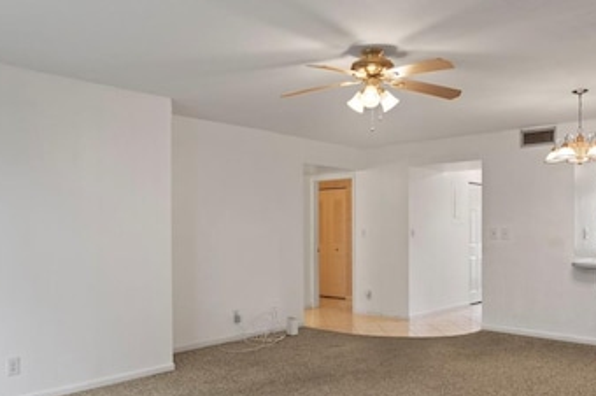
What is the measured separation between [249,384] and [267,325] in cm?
201

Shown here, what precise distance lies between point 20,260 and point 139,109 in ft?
5.38

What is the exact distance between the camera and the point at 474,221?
30.1ft

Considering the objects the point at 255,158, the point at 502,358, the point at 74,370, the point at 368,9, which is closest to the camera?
the point at 368,9

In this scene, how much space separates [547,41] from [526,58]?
13.5 inches

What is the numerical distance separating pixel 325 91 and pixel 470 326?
3990 millimetres

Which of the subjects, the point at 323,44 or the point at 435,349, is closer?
the point at 323,44

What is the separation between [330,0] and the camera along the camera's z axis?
2.87 meters

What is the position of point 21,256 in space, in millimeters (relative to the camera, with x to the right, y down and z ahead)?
(-2075, 451, 4030)

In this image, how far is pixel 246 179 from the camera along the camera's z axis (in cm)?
629

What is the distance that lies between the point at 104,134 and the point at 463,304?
6372mm

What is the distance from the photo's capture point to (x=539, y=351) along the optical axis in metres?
5.48

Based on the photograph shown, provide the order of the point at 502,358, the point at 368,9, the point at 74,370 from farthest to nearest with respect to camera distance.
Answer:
the point at 502,358
the point at 74,370
the point at 368,9

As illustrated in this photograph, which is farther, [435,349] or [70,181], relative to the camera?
[435,349]

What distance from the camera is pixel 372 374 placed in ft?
15.3

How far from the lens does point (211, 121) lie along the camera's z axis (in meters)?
5.96

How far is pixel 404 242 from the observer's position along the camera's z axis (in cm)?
754

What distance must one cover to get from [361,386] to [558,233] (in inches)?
130

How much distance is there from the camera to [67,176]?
4.33 metres

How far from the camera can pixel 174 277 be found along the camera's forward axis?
219 inches

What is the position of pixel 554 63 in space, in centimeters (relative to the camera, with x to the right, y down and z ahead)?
(187, -96, 388)

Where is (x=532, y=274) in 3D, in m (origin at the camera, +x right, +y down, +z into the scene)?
(2.82, 0.93, 6.29)
